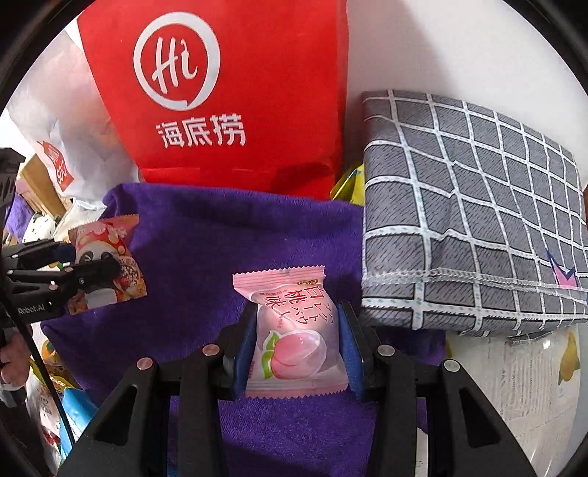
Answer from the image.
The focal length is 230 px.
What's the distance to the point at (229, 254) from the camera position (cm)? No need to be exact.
approx. 18 cm

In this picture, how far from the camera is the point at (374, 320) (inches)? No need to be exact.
approx. 4 in

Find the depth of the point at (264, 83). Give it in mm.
approx. 112 mm

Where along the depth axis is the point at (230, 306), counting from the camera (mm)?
approx. 158 mm

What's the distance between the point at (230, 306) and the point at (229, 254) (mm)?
approx. 46 mm

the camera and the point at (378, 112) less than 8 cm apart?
no

